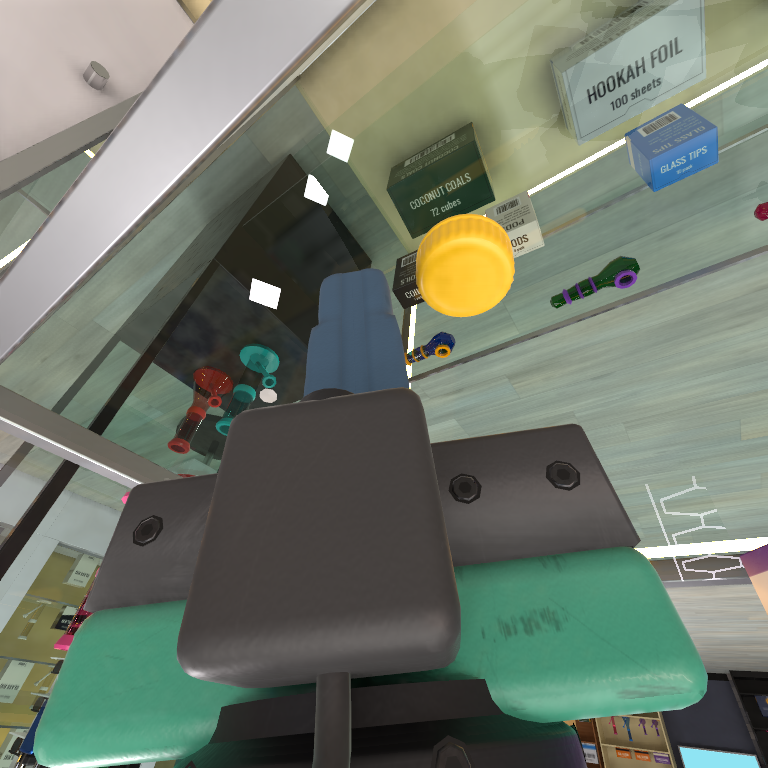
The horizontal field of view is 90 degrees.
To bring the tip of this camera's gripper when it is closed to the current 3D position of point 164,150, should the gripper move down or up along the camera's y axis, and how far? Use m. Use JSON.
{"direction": "up", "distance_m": 0.040}

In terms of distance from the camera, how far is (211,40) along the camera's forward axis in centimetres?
9.3

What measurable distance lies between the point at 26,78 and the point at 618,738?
9.961 metres

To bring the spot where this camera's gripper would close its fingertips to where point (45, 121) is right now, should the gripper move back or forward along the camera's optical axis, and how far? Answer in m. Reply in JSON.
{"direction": "forward", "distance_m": 0.316}

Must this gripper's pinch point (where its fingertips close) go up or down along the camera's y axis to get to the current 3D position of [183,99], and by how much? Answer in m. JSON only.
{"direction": "up", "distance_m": 0.047}

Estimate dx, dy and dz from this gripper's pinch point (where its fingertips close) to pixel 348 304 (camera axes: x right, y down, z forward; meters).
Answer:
(-0.001, 0.007, -0.018)

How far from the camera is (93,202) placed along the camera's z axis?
128 millimetres

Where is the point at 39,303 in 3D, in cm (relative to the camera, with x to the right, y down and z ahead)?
(-14.9, -3.5, 16.5)

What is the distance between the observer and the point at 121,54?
0.563m

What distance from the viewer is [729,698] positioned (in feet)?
20.300

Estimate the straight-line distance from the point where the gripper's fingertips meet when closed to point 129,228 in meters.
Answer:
0.085

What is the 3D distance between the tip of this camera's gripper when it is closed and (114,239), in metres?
0.092

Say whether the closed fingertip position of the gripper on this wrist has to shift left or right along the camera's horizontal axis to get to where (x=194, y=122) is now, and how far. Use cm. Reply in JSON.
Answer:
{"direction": "left", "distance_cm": 4.4}

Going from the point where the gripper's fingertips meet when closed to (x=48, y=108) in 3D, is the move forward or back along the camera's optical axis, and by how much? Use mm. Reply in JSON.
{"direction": "forward", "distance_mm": 324}

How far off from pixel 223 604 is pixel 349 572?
12mm

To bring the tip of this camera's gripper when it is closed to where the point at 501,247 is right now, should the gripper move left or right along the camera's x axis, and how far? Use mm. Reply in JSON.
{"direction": "right", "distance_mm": 43}

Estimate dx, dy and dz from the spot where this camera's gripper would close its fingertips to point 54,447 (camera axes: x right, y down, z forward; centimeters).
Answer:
(-22.3, 7.4, 14.5)

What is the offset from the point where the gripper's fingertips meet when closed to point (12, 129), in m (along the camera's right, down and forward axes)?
(-0.388, -0.243, 0.284)

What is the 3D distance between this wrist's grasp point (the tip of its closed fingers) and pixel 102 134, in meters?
0.522

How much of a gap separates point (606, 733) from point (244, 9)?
9.887 m
